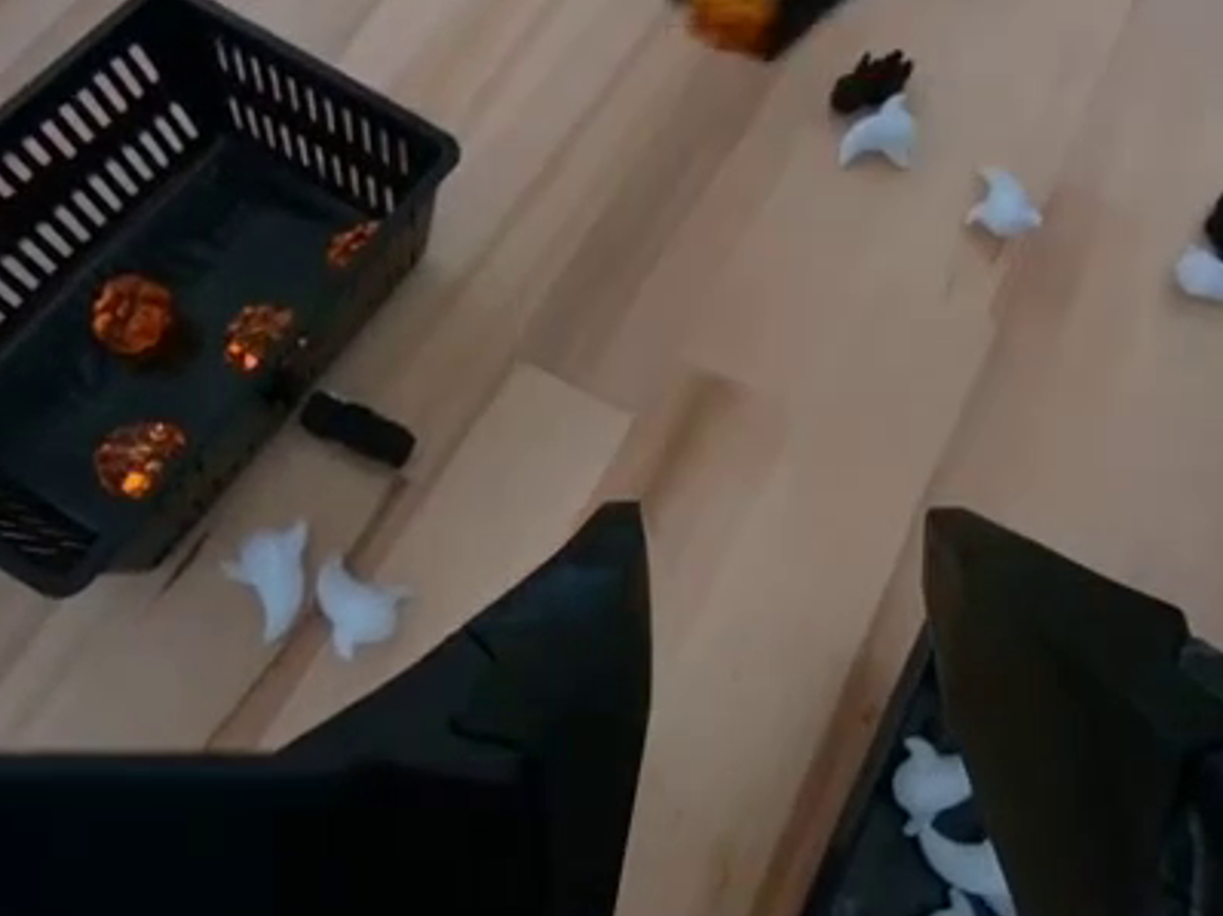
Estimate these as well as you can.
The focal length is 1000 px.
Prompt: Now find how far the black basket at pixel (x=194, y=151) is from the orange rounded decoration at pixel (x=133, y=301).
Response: 6.2 cm

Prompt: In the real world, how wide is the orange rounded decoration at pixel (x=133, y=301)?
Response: 2.3 cm

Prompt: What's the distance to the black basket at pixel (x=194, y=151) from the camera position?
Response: 33.0 cm

